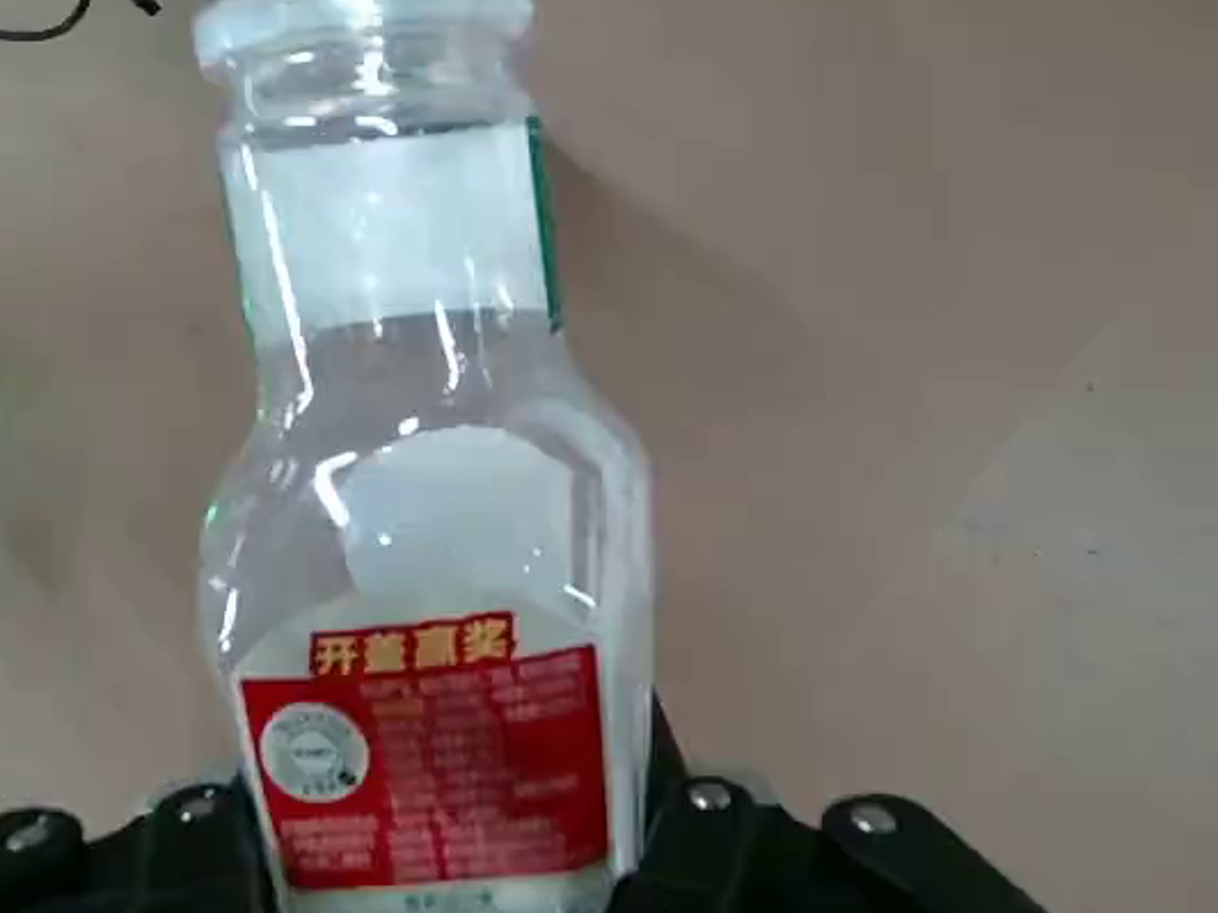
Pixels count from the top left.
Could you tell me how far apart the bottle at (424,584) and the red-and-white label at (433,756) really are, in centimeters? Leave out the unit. 2.0
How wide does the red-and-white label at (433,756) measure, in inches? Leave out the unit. 1.6
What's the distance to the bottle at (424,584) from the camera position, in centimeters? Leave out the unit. 9.9
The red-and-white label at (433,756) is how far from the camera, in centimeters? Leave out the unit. 10.0
